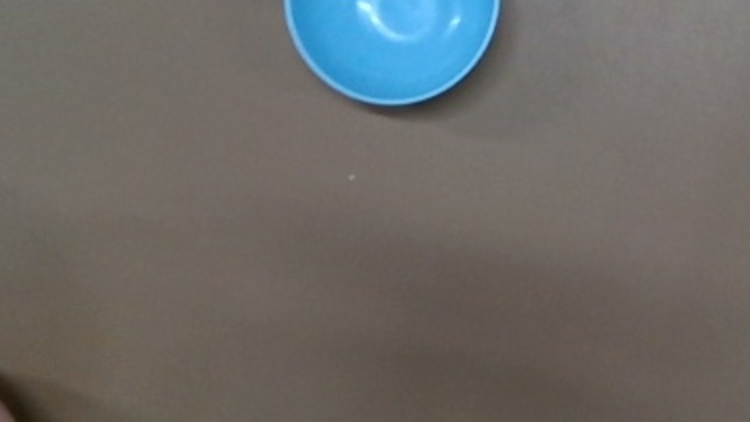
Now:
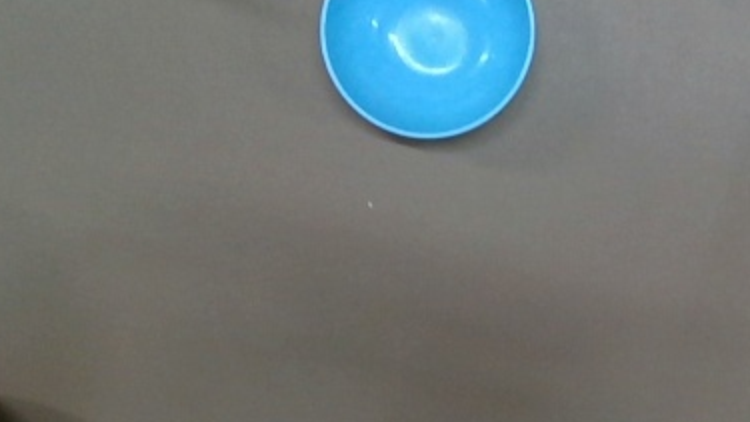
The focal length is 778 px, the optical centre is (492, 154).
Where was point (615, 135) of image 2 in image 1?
[596, 96]
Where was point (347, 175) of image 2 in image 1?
[326, 147]
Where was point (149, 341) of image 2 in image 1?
[143, 317]
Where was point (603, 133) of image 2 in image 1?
[584, 95]
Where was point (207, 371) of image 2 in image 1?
[199, 346]
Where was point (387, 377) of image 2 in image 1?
[374, 350]
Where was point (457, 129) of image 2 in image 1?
[425, 94]
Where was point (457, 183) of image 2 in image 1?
[436, 152]
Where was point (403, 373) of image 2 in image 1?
[390, 346]
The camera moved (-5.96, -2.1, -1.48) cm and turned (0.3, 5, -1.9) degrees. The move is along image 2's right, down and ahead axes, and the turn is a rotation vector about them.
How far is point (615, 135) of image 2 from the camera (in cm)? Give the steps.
Same point in image 1: (596, 96)
Lens distortion: small
Corrected for the turn = (596, 96) rotated by (-0.3, -5, 1.9) degrees = (529, 103)
Parallax in x = 529 − 615 = -86 px
Pixels from centre = 529 − 492 = 37 px
Depth = (focal length × move right − pixels from centre × move ahead) / parallax = (778 × (-5.96) − 37 × (-1.48)) / (-86) = (-4636.88 − (-54.76)) / (-86) = -4582.12 / (-86) = 53.3 cm
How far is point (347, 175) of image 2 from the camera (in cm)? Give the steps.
Same point in image 1: (326, 147)
Lens distortion: small
Corrected for the turn = (326, 147) rotated by (-0.3, -5, 1.9) degrees = (254, 144)
Parallax in x = 254 − 347 = -93 px
Pixels from centre = 254 − 492 = -238 px
Depth = (focal length × move right − pixels from centre × move ahead) / parallax = (778 × (-5.96) − (-238) × (-1.48)) / (-93) = (-4636.88 − 352.24) / (-93) = -4989.12 / (-93) = 53.6 cm
